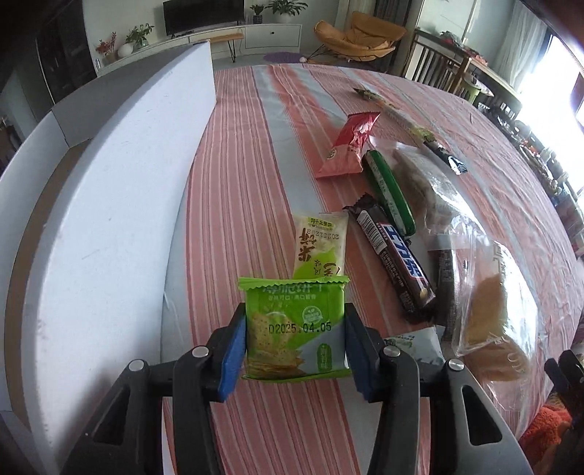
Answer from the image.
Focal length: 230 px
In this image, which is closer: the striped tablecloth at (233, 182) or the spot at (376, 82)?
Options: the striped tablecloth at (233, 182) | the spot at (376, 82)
the striped tablecloth at (233, 182)
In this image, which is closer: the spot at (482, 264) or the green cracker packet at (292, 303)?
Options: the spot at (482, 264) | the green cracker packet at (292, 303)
the green cracker packet at (292, 303)
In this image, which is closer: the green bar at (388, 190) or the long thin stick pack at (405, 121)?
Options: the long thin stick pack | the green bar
the green bar
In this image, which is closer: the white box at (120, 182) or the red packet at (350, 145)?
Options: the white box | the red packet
the white box
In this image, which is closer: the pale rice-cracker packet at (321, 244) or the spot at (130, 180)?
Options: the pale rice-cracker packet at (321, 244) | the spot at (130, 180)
the spot at (130, 180)
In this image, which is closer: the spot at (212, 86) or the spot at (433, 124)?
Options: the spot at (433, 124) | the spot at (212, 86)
the spot at (212, 86)
